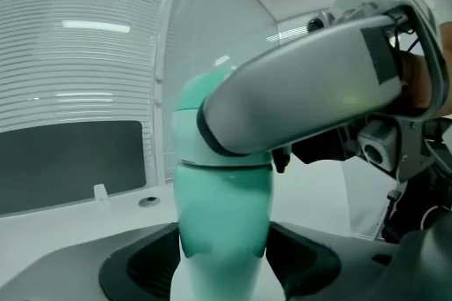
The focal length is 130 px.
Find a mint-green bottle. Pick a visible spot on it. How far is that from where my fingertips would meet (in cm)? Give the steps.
Where the fingertips would meet: at (232, 222), depth ~ 11.0 cm
Mint-green bottle: at (222, 195), depth ~ 5.6 cm
Ahead = object depth - fingertip depth = 5.6 - 11.0 = -5.4 cm
Right of the fingertips ~ -0.8 cm
Down from the fingertips ~ -3.8 cm
Distance = sqrt(ahead**2 + right**2 + down**2) = sqrt((-5.4)**2 + (-0.8)**2 + (-3.8)**2) = 6.7 cm
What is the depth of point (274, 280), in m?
0.15
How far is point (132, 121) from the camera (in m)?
0.39
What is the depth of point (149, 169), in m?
0.48
